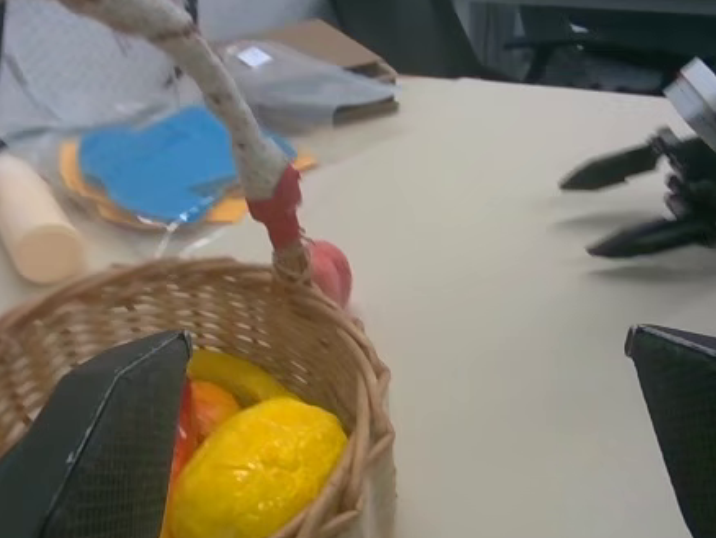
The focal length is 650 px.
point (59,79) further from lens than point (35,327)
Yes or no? Yes.
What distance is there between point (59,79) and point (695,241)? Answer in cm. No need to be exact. 62cm.
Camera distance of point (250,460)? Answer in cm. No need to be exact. 22cm.
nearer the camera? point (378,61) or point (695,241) Point (695,241).
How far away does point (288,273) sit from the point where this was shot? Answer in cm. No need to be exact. 29cm.
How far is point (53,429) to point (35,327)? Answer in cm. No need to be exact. 25cm.
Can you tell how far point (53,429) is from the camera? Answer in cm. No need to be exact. 7cm.
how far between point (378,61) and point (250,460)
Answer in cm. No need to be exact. 64cm.
